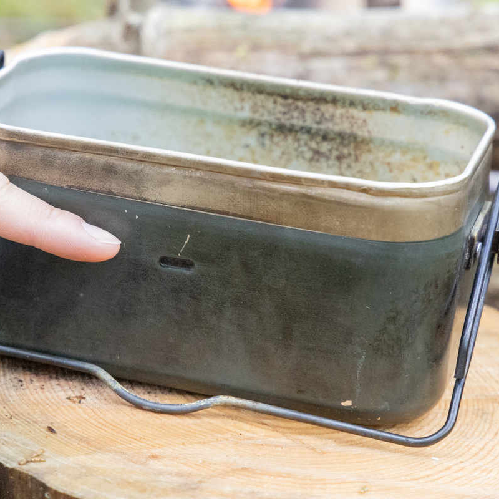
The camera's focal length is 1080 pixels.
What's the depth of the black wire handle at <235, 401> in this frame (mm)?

~359 millimetres

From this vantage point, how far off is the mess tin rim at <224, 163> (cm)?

~33.9 centimetres

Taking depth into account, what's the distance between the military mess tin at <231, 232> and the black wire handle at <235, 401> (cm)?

~5.8 centimetres

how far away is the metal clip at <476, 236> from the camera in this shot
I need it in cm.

~35.6 centimetres

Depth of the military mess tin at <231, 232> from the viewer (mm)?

~346 millimetres

